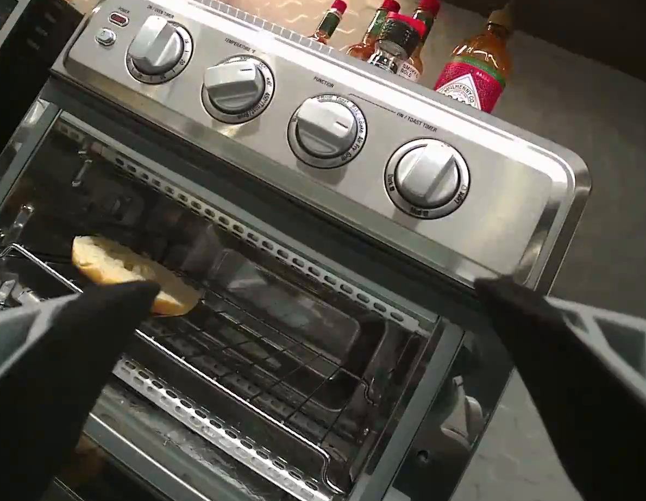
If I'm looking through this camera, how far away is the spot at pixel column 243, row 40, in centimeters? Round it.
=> around 35 cm
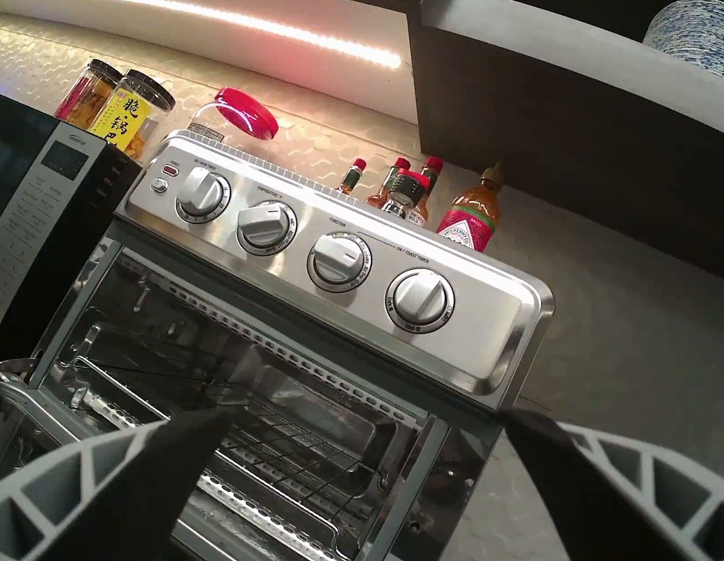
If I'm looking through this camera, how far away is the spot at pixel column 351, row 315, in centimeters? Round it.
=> around 34 cm
